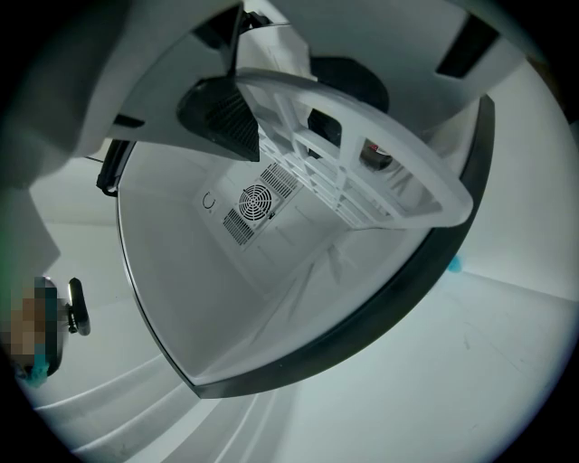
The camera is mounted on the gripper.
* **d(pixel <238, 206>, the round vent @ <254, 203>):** 0.043 m
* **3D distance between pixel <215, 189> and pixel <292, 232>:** 0.235 m
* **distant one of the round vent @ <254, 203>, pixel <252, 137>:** the round vent @ <254, 203>
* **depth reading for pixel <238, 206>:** 0.300 m
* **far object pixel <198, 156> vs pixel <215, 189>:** pixel <215, 189>
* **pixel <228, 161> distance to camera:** 0.325 m
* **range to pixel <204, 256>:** 0.241 m
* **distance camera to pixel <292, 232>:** 0.263 m
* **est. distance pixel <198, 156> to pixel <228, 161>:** 0.079 m
